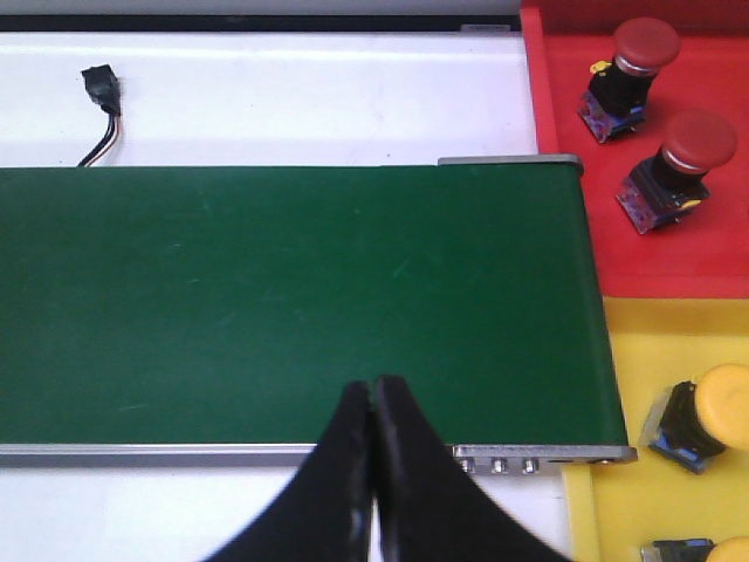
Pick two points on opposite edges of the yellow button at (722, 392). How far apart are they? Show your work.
Real size ≈ 3.3 cm
Edge pixels: (722, 365), (722, 441)
Apparent size = 441 - 365 = 76 px
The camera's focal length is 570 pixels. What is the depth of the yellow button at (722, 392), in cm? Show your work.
Distance = focal length × real size / apparent size = 570 × 3.3 / 76 = 24.8 cm
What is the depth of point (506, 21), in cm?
46.1
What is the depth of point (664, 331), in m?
0.342
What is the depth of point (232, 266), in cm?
29.7
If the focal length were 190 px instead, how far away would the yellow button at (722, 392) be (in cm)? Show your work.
Distance = focal length × real size / apparent size = 190 × 3.3 / 76 = 8.2 cm
